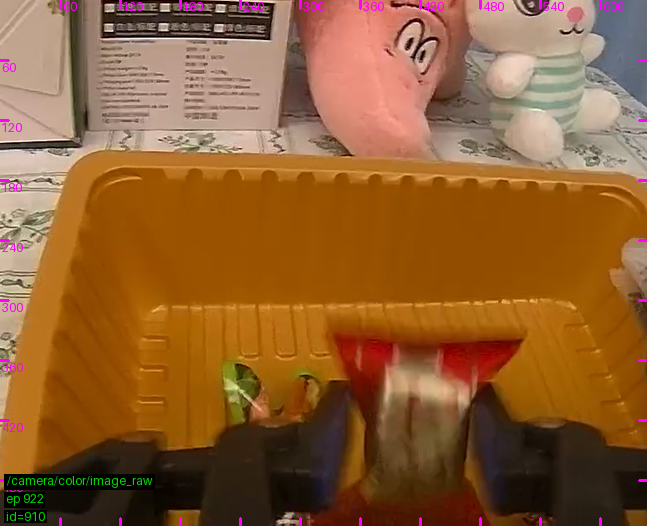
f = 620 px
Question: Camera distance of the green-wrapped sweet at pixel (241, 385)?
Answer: Its depth is about 23.1 centimeters.

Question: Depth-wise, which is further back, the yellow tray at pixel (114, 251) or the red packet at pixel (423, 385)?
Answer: That would be the yellow tray.

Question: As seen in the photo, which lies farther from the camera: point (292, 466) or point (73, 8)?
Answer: point (73, 8)

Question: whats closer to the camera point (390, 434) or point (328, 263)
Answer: I'd say point (390, 434).

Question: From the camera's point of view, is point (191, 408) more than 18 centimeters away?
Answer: yes

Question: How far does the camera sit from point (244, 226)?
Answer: Roughly 26.7 centimeters from the viewpoint.

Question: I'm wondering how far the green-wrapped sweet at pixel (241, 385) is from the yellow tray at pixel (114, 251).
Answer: Straight line: 7.8 centimeters.

